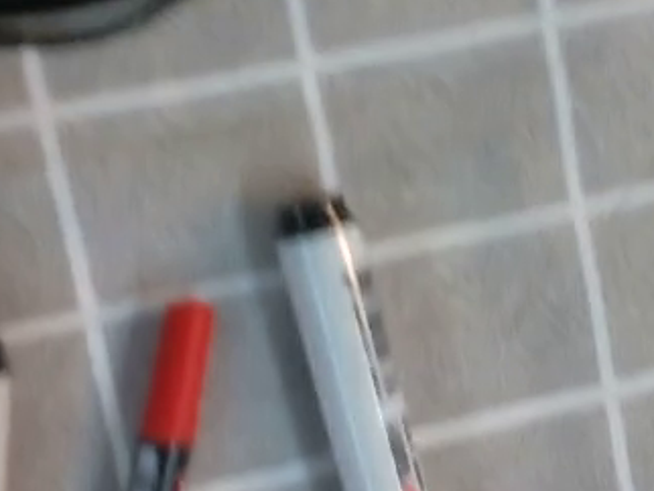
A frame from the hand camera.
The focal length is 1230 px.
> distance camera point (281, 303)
The camera is 23.2 centimeters from point (281, 303).
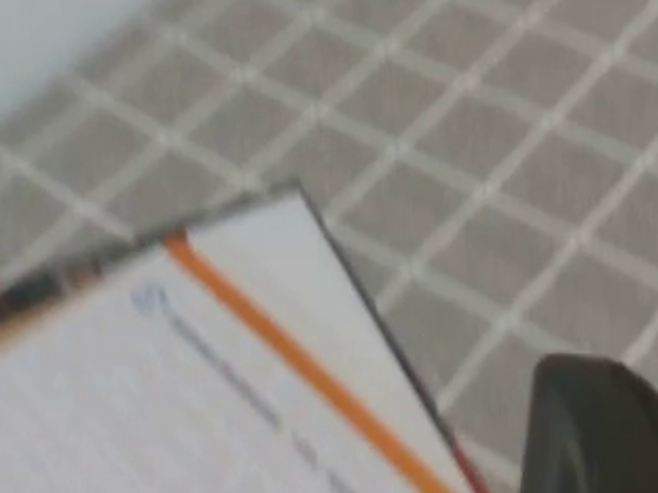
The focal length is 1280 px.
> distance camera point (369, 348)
The camera is 44.1 centimeters from point (369, 348).
